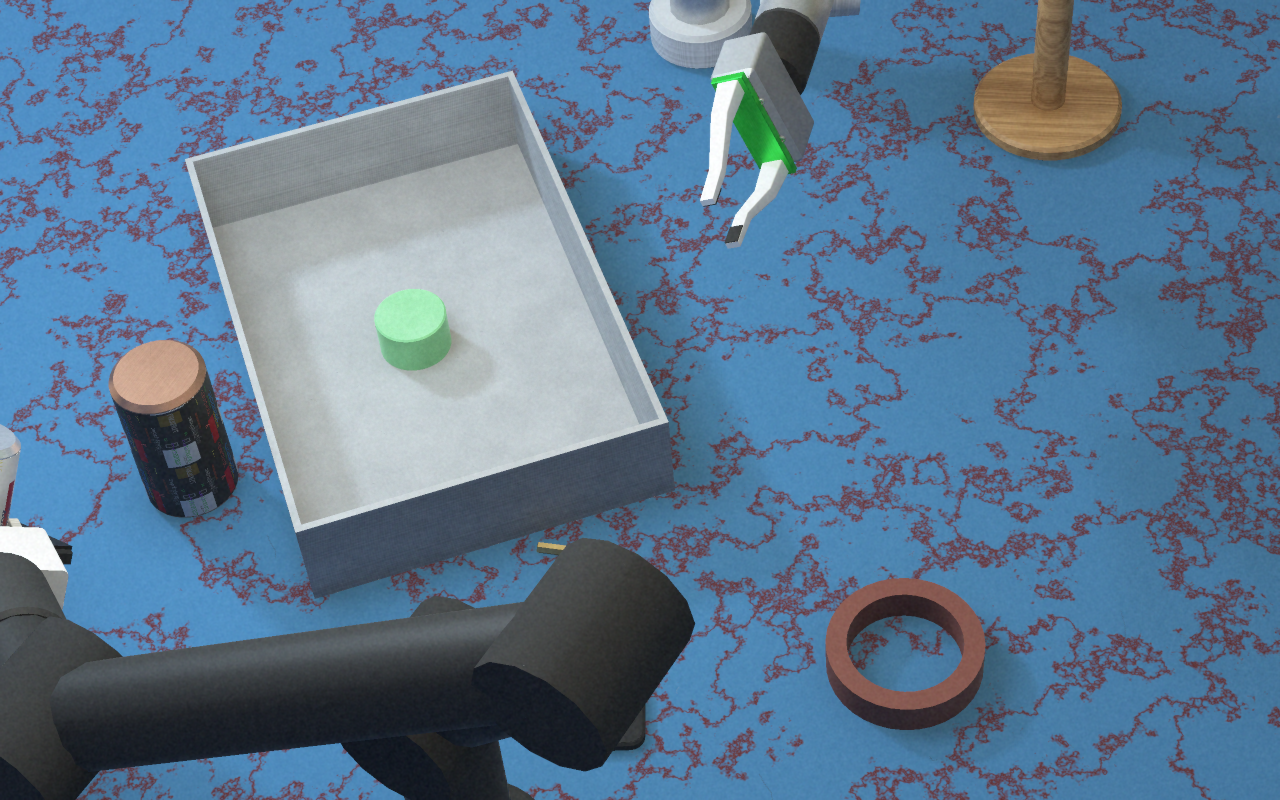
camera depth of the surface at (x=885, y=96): 1.93 m.
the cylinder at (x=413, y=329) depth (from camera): 1.75 m.
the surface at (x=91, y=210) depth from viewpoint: 1.90 m.
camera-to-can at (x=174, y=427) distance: 1.62 m.
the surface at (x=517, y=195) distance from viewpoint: 1.88 m.
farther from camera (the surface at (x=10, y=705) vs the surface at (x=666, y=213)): The surface at (x=666, y=213).
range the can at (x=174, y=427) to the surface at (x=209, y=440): 0.04 m.
